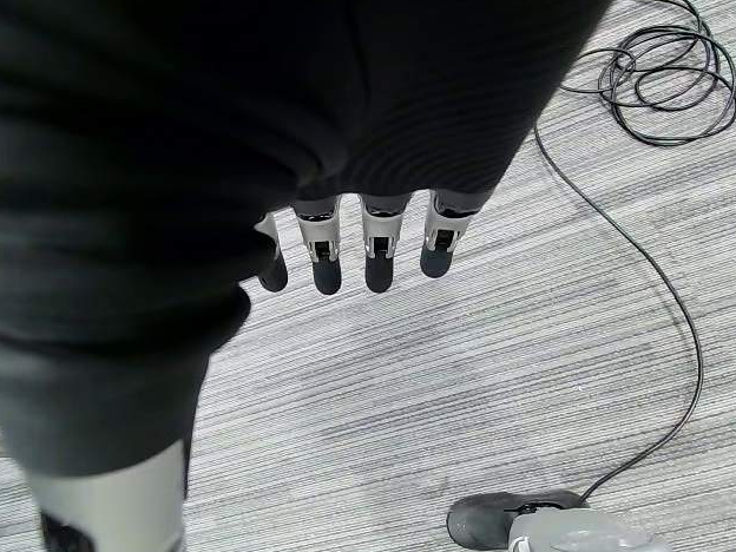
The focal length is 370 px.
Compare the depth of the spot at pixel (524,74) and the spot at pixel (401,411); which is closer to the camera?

the spot at pixel (524,74)

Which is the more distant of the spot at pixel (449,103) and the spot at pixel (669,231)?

the spot at pixel (669,231)

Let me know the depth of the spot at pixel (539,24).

5.6cm

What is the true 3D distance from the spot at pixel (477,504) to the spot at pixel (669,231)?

48.7cm

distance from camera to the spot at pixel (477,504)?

52.7cm

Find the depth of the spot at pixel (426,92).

6.5cm

